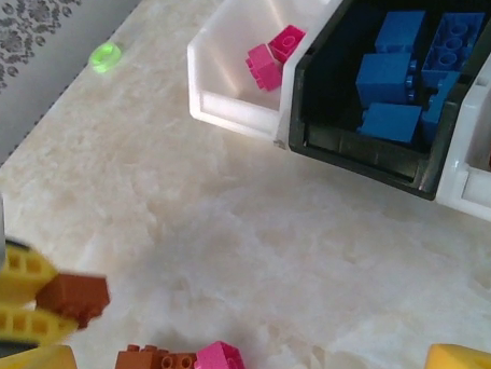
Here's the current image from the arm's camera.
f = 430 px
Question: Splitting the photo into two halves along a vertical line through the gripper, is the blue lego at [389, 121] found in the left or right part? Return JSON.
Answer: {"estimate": "right"}

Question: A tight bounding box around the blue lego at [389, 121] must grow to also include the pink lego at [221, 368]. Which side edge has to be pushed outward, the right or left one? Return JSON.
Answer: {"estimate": "left"}

